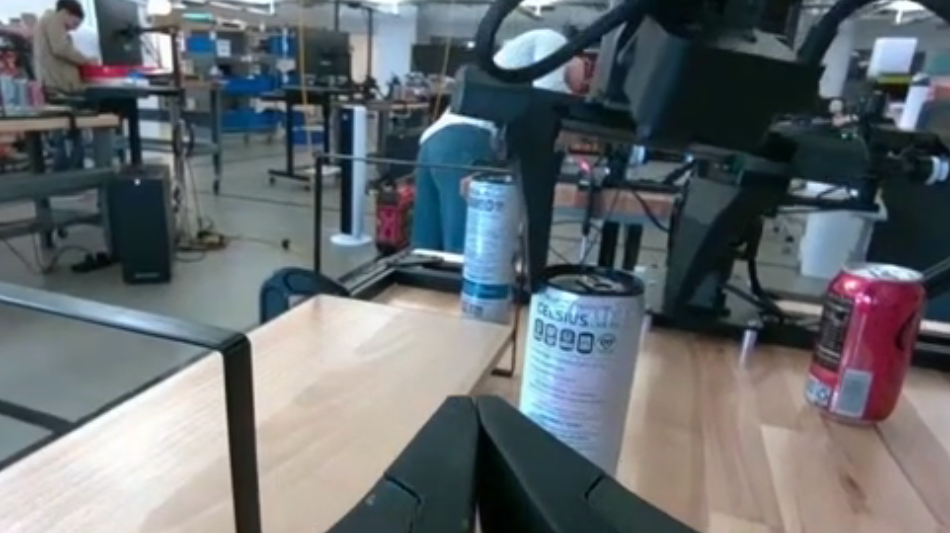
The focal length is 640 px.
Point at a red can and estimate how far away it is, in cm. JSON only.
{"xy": [873, 301], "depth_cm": 48.3}
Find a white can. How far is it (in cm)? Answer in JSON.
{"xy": [490, 239], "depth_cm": 66.9}
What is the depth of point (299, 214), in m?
4.78
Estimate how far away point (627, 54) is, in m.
0.26
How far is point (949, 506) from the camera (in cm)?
42.0
